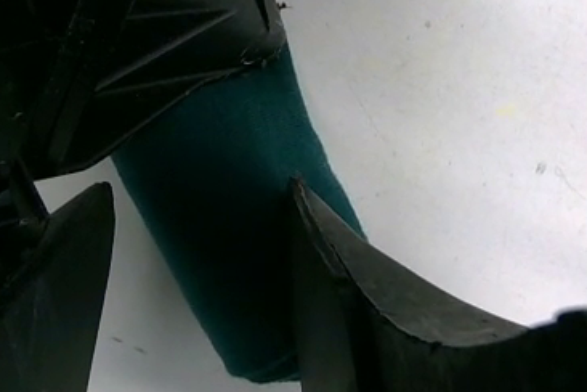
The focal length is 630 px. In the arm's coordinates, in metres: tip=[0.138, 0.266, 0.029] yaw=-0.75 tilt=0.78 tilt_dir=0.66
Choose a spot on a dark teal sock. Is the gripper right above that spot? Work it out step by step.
Dark teal sock: at (209, 169)
Spot straight below the gripper: (191, 184)
Gap right in the image: about 0.004 m
Gap up in the image: about 0.004 m
Image right, in the arm's axes = (cos(yaw), sin(yaw)) = (cos(-0.75), sin(-0.75)) = (0.732, -0.682)
Image up, in the arm's axes = (-sin(yaw), cos(yaw)) = (0.682, 0.732)
Move = gap right * image right + gap up * image up = 0.004 * (0.732, -0.682) + 0.004 * (0.682, 0.732) = (0.006, 0.000) m
New position = tip + move = (0.138, 0.266) + (0.006, 0.000) = (0.144, 0.266) m
Length of the move = sqrt(0.006^2 + 0.000^2) = 0.006 m
Lined up (within 0.02 m)? 0.006 < 0.02, so yes
